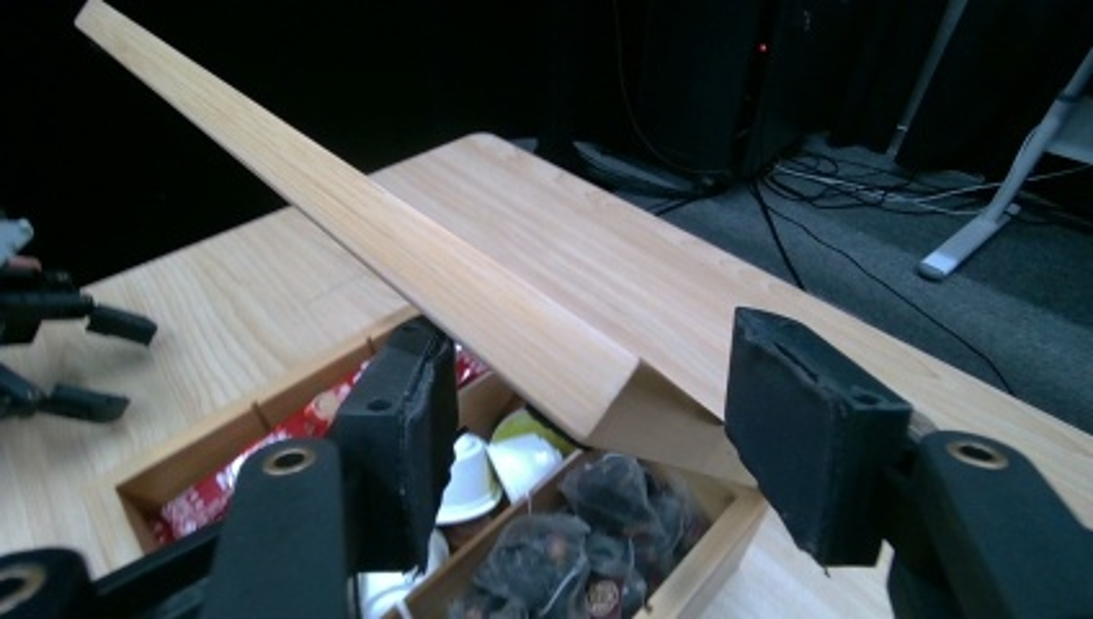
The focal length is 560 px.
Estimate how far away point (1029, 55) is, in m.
1.531
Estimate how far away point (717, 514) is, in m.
0.270
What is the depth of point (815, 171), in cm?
184.8
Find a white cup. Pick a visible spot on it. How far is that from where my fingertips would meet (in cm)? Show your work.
Where the fingertips would meet: pixel (590, 342), depth ≈ 11.2 cm
White cup: pixel (473, 493), depth ≈ 27.0 cm
Forward = object depth − fingertip depth = 27.0 − 11.2 = 15.8 cm
Right of the fingertips ≈ -4.4 cm
Down from the fingertips ≈ 8.2 cm
Total distance = √(forward² + right² + down²) = √(15.8² + (-4.4)² + 8.2²) = 18.3 cm
